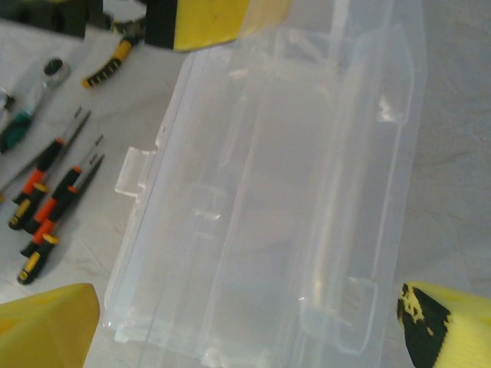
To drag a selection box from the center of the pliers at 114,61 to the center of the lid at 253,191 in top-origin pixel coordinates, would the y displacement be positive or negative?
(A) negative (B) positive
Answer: (B) positive
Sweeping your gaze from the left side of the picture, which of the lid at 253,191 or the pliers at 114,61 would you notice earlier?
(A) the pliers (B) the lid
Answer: (A) the pliers
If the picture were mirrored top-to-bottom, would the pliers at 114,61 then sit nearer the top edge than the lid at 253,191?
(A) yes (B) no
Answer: (B) no
